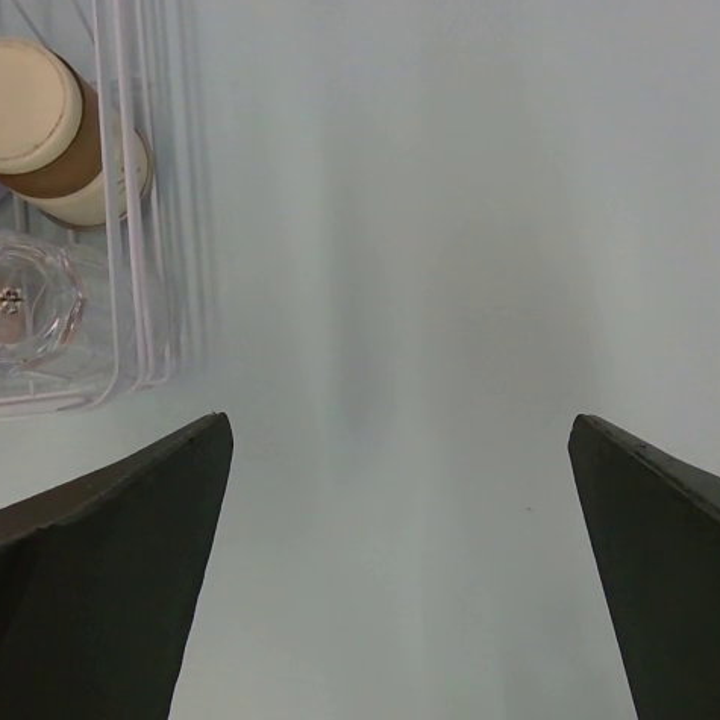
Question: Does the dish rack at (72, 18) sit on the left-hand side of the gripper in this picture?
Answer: yes

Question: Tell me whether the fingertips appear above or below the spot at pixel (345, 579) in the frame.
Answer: above

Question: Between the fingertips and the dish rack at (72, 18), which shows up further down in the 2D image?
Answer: the fingertips

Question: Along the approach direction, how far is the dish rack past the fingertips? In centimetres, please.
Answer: 33.9 cm

